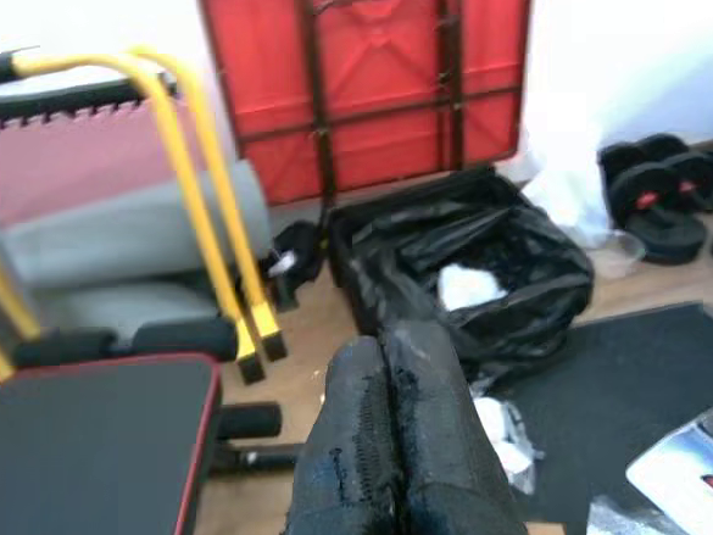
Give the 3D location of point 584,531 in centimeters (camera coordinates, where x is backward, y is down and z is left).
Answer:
(-76.3, 41.0, -35.2)

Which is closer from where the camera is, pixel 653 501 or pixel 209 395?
pixel 209 395

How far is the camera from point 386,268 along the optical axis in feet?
3.23

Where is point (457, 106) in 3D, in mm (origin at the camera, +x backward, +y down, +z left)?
(-1294, -420, -264)

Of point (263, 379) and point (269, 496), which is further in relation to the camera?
point (263, 379)

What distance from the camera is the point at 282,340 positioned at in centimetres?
118.8

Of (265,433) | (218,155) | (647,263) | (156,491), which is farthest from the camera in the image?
(647,263)

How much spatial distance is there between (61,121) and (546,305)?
1.13m

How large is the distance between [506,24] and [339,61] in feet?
1.45

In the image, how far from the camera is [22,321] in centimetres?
104.5

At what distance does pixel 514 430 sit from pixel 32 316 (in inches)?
39.36

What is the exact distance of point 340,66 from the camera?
1.21m

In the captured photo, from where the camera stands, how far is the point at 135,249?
105.1 cm

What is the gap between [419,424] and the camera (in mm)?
70

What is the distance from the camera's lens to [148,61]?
90.1 centimetres

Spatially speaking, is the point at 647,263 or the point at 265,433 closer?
the point at 265,433

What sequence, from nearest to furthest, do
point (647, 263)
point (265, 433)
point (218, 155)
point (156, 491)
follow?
point (156, 491) → point (265, 433) → point (218, 155) → point (647, 263)

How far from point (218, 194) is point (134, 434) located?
68.3 centimetres

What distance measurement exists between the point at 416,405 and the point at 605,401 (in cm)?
103.4

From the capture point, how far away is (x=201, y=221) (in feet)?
3.45

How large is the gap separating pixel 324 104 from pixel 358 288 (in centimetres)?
51.6

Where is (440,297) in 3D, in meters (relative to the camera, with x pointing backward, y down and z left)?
(-1.068, 0.066, -0.180)

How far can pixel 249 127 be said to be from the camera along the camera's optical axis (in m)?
1.24
